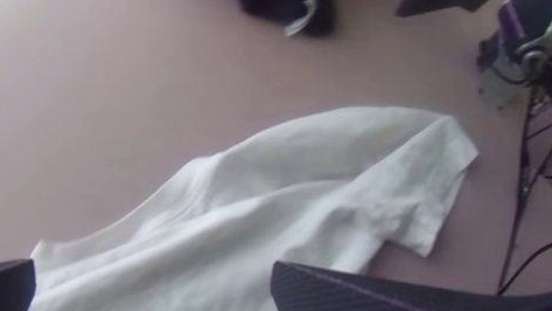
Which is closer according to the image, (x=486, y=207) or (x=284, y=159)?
(x=284, y=159)

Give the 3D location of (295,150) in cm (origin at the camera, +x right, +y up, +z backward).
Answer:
(1.8, 0.5, -37.1)

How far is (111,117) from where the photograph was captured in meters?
0.374

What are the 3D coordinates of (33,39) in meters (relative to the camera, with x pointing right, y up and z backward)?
(-0.268, 0.139, -0.385)

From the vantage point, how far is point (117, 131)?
37.1cm

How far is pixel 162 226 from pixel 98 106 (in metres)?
0.143

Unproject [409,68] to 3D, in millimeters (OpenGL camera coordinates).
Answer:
(171, 105, -478)

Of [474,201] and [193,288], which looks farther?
[474,201]

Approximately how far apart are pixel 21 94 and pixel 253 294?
0.312 meters

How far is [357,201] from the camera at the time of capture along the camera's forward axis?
36.9cm

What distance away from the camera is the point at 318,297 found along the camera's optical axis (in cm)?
9.1

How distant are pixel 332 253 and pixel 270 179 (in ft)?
0.285

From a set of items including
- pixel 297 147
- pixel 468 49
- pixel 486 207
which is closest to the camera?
pixel 297 147

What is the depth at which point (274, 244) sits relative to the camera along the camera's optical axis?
1.135 feet

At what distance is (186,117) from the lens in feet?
1.283

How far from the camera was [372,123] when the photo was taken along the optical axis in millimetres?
409

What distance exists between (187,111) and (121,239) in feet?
0.467

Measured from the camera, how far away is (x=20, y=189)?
32.8 cm

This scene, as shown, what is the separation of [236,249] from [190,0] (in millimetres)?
290

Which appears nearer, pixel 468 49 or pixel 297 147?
pixel 297 147

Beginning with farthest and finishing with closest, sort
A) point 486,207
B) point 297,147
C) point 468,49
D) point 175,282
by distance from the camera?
point 468,49, point 486,207, point 297,147, point 175,282

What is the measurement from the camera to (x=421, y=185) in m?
0.401

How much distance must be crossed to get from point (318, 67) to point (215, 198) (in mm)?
195
